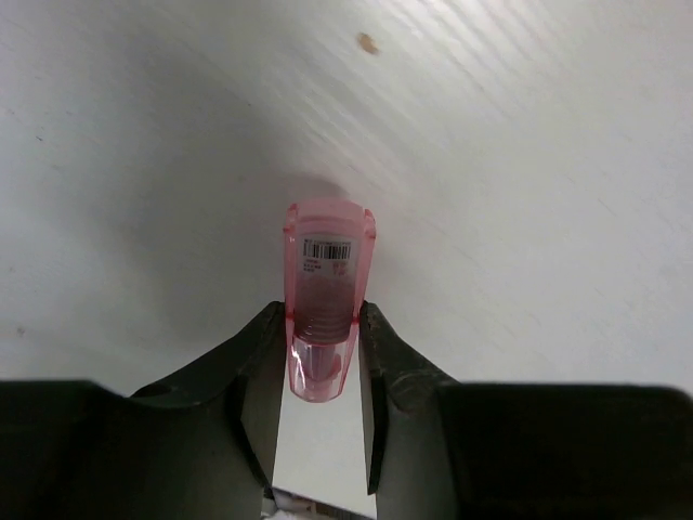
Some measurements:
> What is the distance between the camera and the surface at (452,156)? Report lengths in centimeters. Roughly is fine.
14 cm.
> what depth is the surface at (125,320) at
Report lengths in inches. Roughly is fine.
7 in.
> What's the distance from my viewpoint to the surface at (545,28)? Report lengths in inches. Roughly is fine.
5 in.
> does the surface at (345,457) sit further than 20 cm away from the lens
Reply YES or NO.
YES.
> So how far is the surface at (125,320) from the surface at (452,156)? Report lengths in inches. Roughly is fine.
5 in.
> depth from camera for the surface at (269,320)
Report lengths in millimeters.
122 mm.
